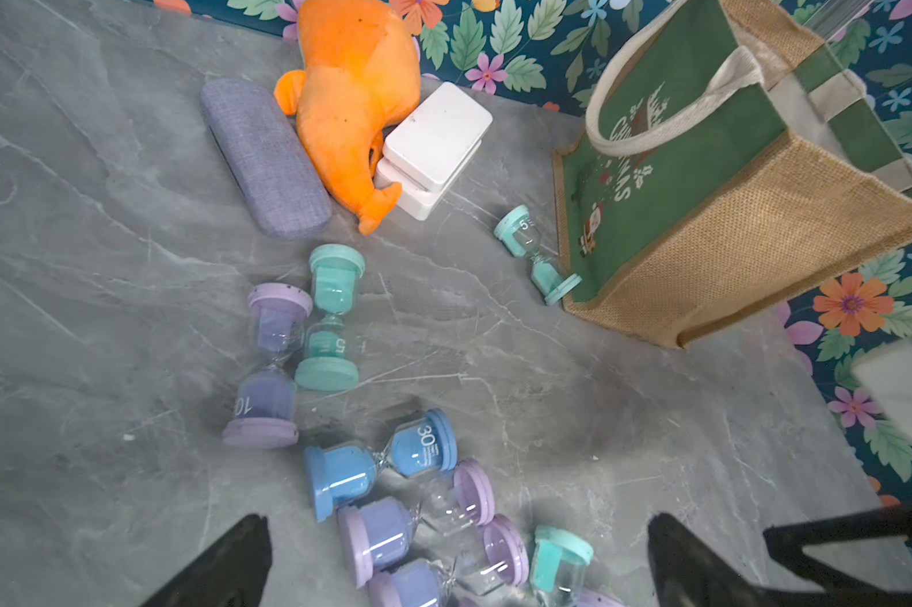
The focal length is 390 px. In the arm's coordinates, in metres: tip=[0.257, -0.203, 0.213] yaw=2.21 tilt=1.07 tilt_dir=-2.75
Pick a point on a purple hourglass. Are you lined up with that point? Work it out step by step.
Purple hourglass: at (268, 368)
Where the gripper would land if it went straight down: (350, 552)
Gap right in the image ≈ -0.067 m
Gap up in the image ≈ 0.100 m
Image right, in the arm's axes = (cos(yaw), sin(yaw)) = (cos(2.21), sin(2.21)) = (-0.597, 0.803)
Image up, in the arm's axes = (-sin(yaw), cos(yaw)) = (-0.803, -0.597)
Move = gap right * image right + gap up * image up = -0.067 * (-0.597, 0.803) + 0.100 * (-0.803, -0.597) = (-0.040, -0.114) m
New position = tip + move = (0.257, -0.203) + (-0.040, -0.114) = (0.217, -0.317) m
Distance to move = sqrt((-0.040)^2 + (-0.114)^2) = 0.121 m
Lined up (within 0.02 m)? 0.121 >= 0.02, so no
